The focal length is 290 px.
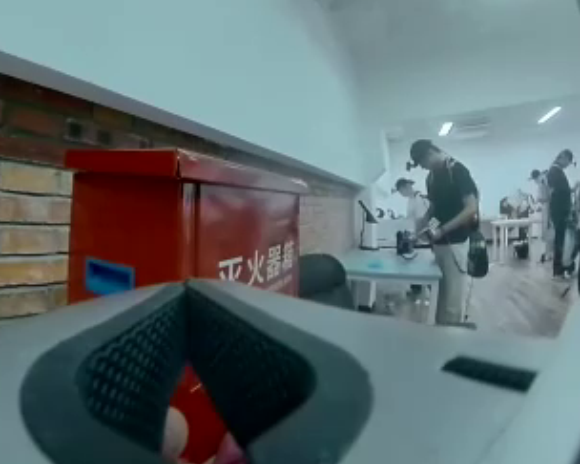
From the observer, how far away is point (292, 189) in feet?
1.506

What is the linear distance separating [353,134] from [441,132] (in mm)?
2126

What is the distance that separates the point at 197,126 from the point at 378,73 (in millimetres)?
3025

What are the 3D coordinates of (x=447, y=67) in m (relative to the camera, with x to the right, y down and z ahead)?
(1.761, -1.538, 2.743)

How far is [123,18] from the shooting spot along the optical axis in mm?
369

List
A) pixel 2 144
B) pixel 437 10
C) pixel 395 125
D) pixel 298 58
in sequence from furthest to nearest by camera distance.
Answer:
pixel 395 125 > pixel 437 10 > pixel 298 58 > pixel 2 144

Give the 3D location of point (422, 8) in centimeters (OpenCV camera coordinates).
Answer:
(142.2, -191.8, 226.0)

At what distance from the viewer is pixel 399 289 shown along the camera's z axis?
12.025 feet

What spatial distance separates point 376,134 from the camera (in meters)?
3.389

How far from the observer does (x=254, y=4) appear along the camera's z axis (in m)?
0.868

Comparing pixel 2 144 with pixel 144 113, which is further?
pixel 144 113

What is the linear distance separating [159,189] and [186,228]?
0.135ft

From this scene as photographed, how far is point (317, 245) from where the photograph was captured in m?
2.131

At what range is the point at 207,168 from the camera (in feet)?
0.773

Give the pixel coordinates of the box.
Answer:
[186,224]

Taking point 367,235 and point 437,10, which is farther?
point 367,235

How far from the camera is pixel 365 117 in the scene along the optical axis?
10.376 feet

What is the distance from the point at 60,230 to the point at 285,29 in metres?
1.269
